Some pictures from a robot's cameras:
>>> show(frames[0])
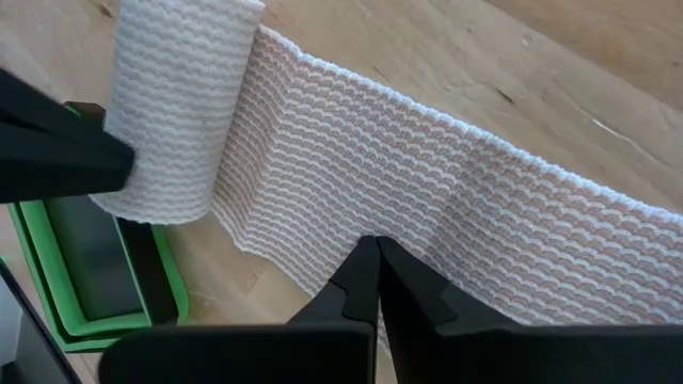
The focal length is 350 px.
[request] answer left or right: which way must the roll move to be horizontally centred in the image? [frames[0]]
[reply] right
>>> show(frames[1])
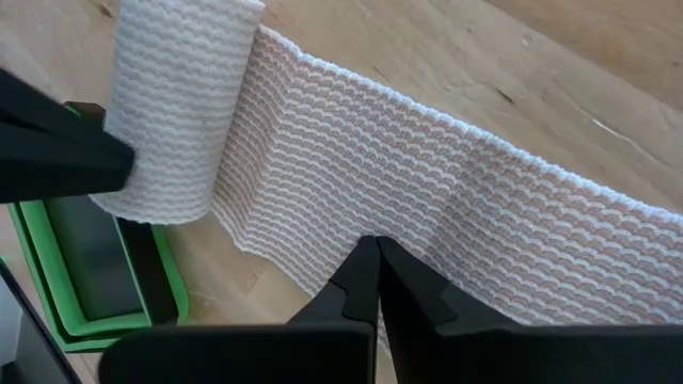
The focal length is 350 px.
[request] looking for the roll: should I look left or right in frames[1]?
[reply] left
